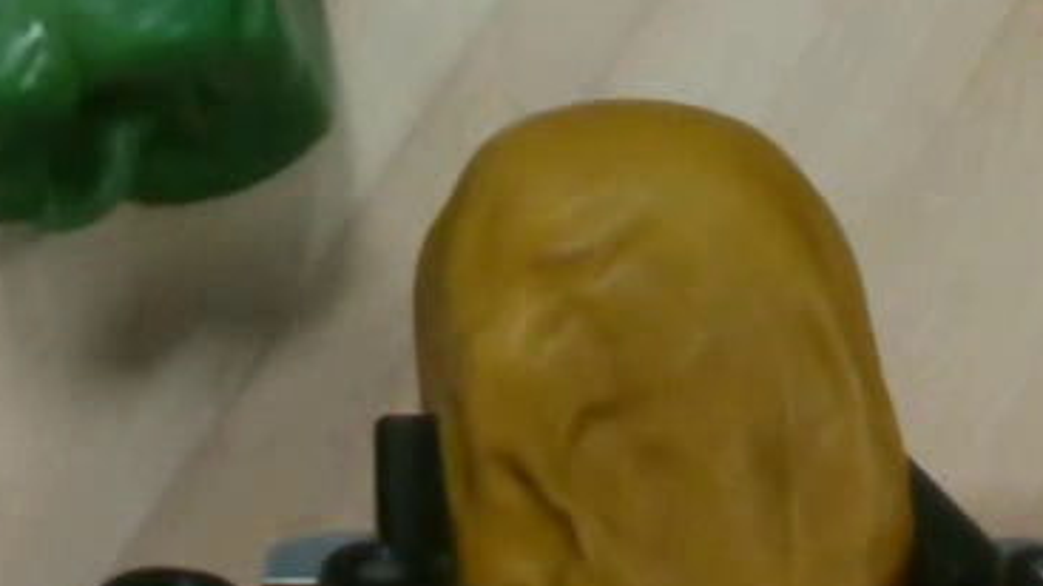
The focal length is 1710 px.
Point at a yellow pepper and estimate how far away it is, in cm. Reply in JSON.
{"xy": [657, 393], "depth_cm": 15.2}
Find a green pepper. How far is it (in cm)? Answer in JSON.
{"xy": [95, 12], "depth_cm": 23.9}
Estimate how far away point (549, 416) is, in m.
0.153
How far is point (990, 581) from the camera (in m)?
0.137
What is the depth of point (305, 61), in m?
0.266
